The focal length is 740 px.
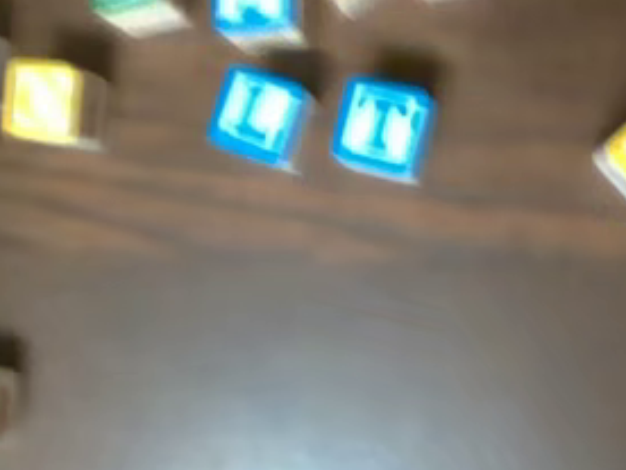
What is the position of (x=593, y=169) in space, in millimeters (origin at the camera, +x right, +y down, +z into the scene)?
(105, -24, 279)

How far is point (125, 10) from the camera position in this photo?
28.6 cm

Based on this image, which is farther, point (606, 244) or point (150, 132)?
point (150, 132)

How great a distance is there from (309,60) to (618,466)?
198 mm

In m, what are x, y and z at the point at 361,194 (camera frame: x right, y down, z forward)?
(0.019, -0.016, 0.296)

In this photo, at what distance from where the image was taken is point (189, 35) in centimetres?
31.1

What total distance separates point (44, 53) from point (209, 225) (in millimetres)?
108

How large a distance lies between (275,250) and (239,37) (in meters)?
0.085

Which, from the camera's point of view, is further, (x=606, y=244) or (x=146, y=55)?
(x=146, y=55)

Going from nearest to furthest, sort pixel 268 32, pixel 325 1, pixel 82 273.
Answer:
1. pixel 268 32
2. pixel 325 1
3. pixel 82 273

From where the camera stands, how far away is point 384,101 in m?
0.265

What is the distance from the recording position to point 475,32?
0.945ft

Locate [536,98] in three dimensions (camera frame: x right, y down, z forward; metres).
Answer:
(0.085, -0.051, 0.283)

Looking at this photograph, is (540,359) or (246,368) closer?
(540,359)

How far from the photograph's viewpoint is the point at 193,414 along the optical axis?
1.018ft

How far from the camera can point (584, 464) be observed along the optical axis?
279 millimetres

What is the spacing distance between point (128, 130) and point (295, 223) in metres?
0.084

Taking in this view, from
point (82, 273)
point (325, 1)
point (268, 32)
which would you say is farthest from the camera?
point (82, 273)

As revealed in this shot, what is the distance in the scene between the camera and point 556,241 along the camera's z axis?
0.282 m

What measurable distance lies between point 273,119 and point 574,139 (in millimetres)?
113

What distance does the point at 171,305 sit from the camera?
312 mm

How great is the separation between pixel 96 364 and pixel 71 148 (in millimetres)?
95

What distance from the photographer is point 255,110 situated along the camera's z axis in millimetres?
273
